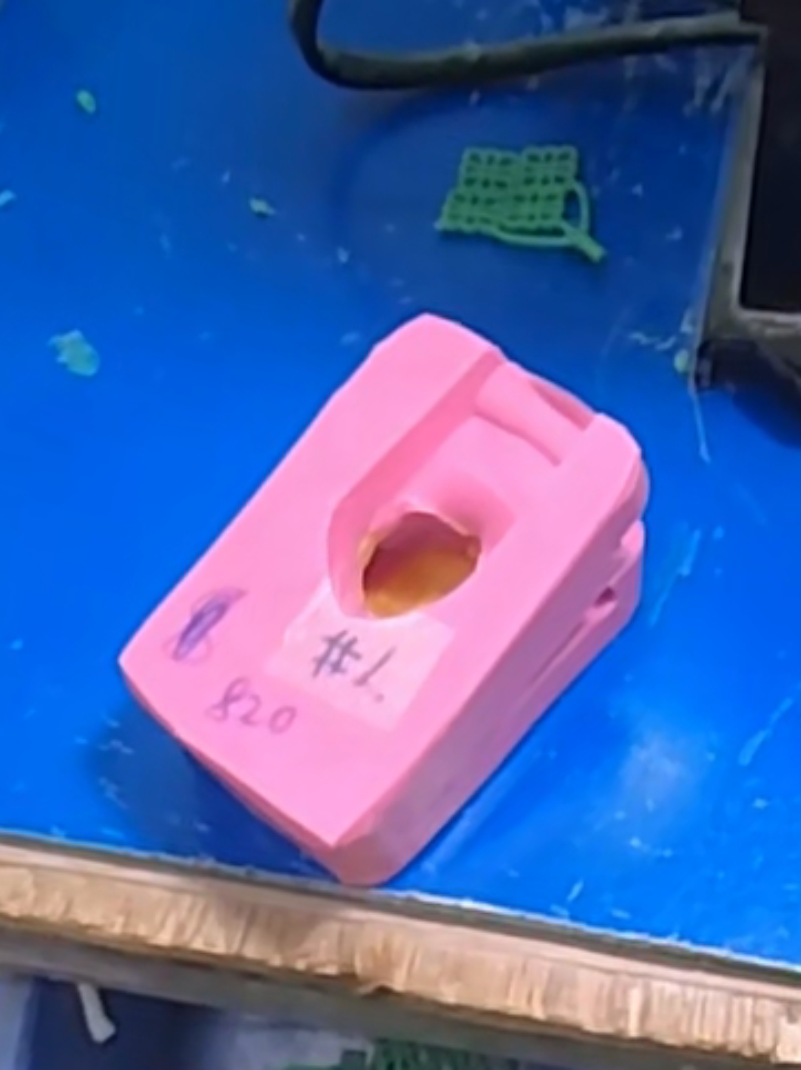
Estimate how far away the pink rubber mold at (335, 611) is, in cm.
19.7
